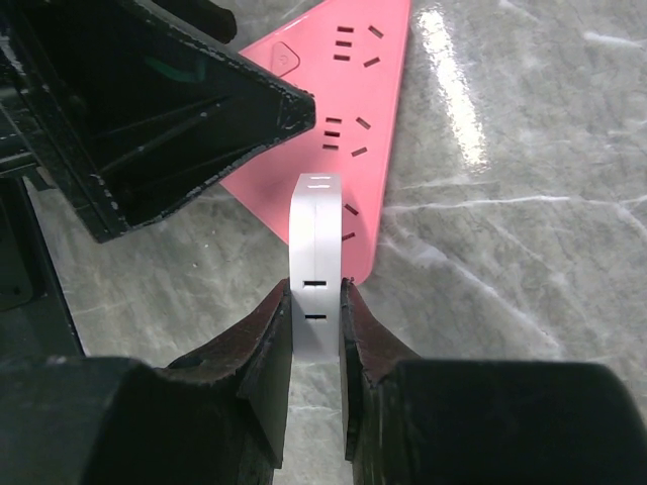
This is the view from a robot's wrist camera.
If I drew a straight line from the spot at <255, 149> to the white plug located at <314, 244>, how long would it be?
About 4.5 cm.
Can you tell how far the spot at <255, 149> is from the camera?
About 14.2 cm.
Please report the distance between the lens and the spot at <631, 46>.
About 18.4 cm.
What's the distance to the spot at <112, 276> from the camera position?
About 28.0 cm.
